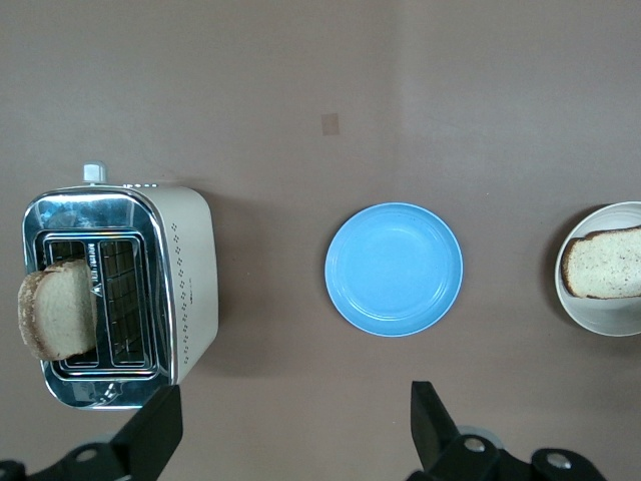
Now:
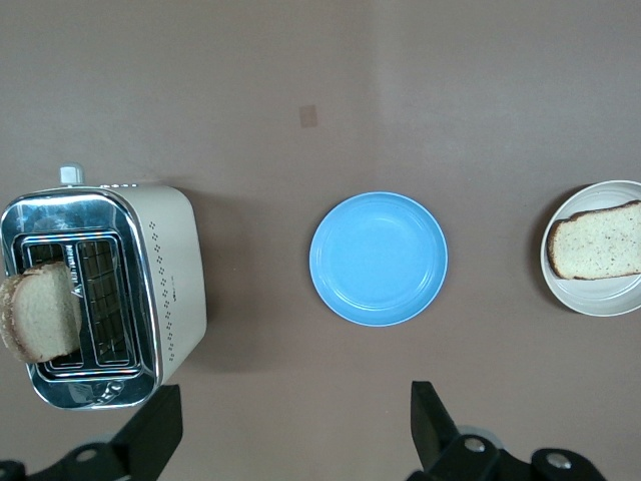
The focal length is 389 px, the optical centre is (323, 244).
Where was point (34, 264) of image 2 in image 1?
[55, 261]
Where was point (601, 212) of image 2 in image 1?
[617, 233]
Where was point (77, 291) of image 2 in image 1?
[97, 290]
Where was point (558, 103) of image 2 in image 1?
[578, 123]
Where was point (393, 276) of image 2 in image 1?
[407, 286]
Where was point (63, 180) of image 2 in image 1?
[86, 178]
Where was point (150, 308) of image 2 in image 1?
[169, 310]
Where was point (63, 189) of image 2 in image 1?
[88, 187]
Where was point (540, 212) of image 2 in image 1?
[556, 230]
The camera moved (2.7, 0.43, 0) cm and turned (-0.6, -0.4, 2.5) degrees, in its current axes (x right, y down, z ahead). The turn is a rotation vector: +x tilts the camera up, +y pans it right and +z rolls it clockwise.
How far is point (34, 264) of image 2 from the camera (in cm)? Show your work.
In image 1: (55, 261)
Lens distortion: small
Without the rotation = (55, 261) rotated by (0.6, 0.4, -2.5) degrees = (60, 268)
Parallax in x = 60 − 34 = 26 px
Pixels from centre = 60 − 323 = -263 px
Depth = (focal length × move right − pixels from centre × move ahead) ÷ parallax = (389 × 2.7 − (-263) × 0) ÷ 26 = (1050.3 − 0) ÷ 26 = 1050.3 ÷ 26 = 40.4 cm
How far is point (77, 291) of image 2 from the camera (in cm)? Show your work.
In image 1: (97, 290)
Lens distortion: small
Without the rotation = (97, 290) rotated by (0.6, 0.4, -2.5) degrees = (103, 295)
Parallax in x = 103 − 77 = 26 px
Pixels from centre = 103 − 323 = -220 px
Depth = (focal length × move right − pixels from centre × move ahead) ÷ parallax = (389 × 2.7 − (-220) × 0) ÷ 26 = (1050.3 − 0) ÷ 26 = 1050.3 ÷ 26 = 40.4 cm
